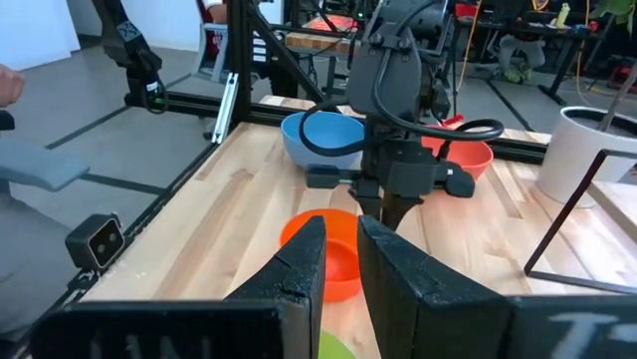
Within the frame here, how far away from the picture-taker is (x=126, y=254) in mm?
384

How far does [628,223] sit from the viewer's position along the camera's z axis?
28.1cm

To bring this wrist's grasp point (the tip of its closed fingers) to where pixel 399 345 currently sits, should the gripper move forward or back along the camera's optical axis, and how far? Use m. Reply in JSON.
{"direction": "back", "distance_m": 0.037}

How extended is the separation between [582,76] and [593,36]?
0.505 m

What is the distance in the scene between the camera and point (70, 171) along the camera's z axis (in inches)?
25.45

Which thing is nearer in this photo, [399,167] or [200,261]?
[399,167]

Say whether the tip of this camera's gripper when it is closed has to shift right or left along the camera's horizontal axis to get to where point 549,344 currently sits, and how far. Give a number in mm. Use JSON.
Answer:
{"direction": "right", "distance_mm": 16}

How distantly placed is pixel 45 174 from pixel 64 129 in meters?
2.185

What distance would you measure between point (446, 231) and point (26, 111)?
10.698 feet

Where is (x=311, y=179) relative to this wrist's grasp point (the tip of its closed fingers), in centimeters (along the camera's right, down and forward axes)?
(-1.6, -1.8, 22.9)

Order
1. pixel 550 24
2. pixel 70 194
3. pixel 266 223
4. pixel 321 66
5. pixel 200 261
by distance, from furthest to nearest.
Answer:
pixel 550 24 > pixel 321 66 > pixel 70 194 > pixel 266 223 > pixel 200 261

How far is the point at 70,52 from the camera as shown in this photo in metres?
3.689

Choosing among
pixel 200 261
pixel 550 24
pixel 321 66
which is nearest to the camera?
pixel 200 261

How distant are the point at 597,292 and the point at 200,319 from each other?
1.740 feet

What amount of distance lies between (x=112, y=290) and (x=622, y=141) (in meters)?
0.701

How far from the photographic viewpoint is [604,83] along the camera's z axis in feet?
14.255

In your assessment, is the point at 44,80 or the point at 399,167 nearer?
the point at 399,167

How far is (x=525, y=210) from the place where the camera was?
1.746 feet

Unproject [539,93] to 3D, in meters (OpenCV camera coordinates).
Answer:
(3.024, -1.166, 4.349)

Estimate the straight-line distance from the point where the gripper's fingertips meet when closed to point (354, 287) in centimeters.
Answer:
26.6

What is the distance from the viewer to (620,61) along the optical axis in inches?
164.81

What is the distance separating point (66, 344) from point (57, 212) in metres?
2.025

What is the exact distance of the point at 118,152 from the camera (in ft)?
7.000

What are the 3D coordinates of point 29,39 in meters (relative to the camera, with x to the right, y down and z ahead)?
(-2.855, -1.391, 3.201)

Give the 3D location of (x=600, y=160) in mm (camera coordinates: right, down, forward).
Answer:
(284, -19, 320)

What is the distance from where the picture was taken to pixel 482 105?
372.0 centimetres

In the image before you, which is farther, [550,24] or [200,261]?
[550,24]
